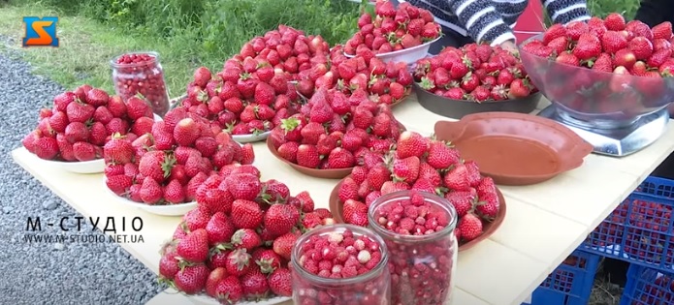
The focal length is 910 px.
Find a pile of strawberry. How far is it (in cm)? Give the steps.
Position in the image: (422, 176)
Endpoints: (344, 178), (496, 192)
Apparent size = sqrt((496 - 344)**2 + (192 - 178)**2) = 153 px
Actual size ~ 21.9 cm
Depth = focal length * actual size / apparent size = 910 * 21.9 / 153 = 130.3 cm
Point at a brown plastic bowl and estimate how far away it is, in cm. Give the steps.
Position in the image: (463, 246)
Endpoints: (329, 205), (499, 225)
Apparent size = sqrt((499 - 329)**2 + (225 - 205)**2) = 171 px
Actual size ~ 25.1 cm
Depth = focal length * actual size / apparent size = 910 * 25.1 / 171 = 133.6 cm
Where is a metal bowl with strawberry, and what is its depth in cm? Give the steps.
Position in the image: (473, 81)
Endpoints: (414, 78), (536, 88)
Apparent size = sqrt((536 - 414)**2 + (88 - 78)**2) = 122 px
Actual size ~ 22.4 cm
Depth = focal length * actual size / apparent size = 910 * 22.4 / 122 = 167.1 cm
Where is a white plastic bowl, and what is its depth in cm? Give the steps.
Position in the image: (405, 53)
Endpoints: (346, 56), (439, 39)
Apparent size = sqrt((439 - 346)**2 + (56 - 39)**2) = 95 px
Actual size ~ 18.8 cm
Depth = focal length * actual size / apparent size = 910 * 18.8 / 95 = 180.1 cm
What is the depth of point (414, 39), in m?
1.82
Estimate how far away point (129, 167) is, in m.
1.40
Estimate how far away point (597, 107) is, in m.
1.54
